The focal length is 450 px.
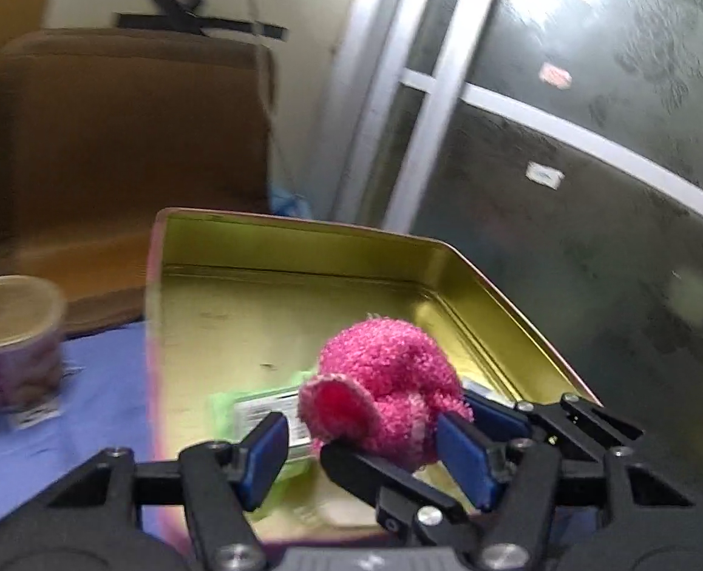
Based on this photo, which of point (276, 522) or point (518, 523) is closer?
point (518, 523)

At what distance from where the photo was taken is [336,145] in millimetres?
664

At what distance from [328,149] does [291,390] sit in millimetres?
473

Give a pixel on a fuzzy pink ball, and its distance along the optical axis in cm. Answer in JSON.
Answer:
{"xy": [390, 374], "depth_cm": 13.9}

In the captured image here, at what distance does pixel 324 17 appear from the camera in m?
0.56

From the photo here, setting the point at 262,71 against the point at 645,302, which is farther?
the point at 262,71

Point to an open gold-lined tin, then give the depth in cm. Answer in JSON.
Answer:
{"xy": [298, 224], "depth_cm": 42.1}

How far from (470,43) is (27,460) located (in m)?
0.58

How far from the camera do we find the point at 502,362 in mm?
406

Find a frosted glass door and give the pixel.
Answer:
[632, 142]

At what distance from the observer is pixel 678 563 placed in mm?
43

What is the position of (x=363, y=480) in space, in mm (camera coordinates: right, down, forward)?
(3, 57, 124)

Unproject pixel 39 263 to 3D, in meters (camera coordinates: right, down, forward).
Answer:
(-0.309, -0.028, 0.369)

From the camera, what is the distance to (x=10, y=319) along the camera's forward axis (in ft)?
0.73

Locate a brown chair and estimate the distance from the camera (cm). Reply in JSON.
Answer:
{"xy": [129, 155], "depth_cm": 42.4}

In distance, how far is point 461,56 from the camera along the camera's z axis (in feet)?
1.61

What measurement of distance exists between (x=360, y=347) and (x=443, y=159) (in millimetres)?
455

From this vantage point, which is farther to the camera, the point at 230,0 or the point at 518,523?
the point at 230,0

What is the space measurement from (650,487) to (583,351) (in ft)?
1.46

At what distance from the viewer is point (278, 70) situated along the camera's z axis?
1.824 ft

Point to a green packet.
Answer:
[257, 411]

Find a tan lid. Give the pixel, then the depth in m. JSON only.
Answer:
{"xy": [7, 342], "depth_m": 0.207}

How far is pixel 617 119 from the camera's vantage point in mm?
398
